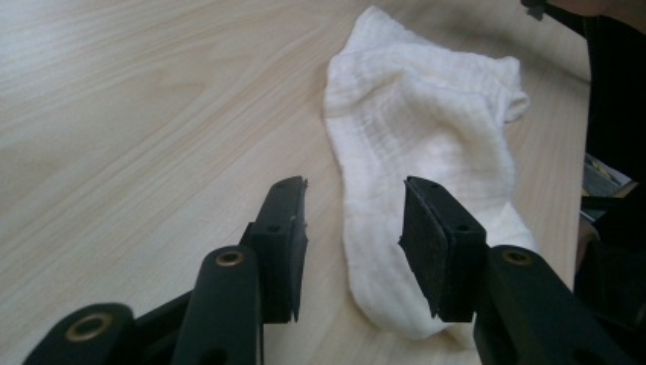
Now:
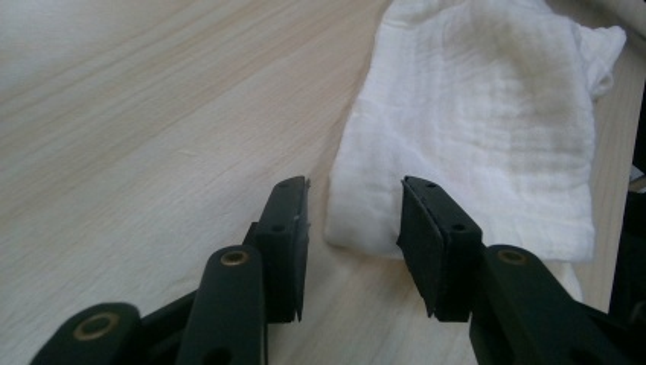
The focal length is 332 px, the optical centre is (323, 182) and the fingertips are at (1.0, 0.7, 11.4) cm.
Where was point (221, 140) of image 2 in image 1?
[229, 206]
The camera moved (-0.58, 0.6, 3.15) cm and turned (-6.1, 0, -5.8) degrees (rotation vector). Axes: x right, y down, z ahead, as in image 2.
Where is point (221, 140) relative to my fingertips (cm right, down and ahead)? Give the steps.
Same point in image 1: (229, 206)
Lens distortion: small
Corrected for the turn = (229, 206) rotated by (6.1, 0, 5.8) degrees = (229, 161)
Disparity in y = 161 - 140 = 21 px
Pixels from centre = 161 - 182 = -21 px
Depth = (focal length * move down - pixels from centre * move ahead) / disparity = (332 * 0.6 - (-21) * 3.15) / 21 = (199.2 - (-66.15)) / 21 = 265.35 / 21 = 12.6 cm
Right of the camera = (x - centre x) * depth / focal length = (221 - 323) * 12.6 / 332 = -3.9 cm
Down from the camera = (y - centre y) * depth / focal length = (140 - 182) * 12.6 / 332 = -1.6 cm
From the fingertips = (right, down, depth) - fingertips = (-3.9, -1.6, 12.6) - (1.0, 0.7, 11.4) = (-4.9, -2.3, 1.2) cm
Between the fingers? no
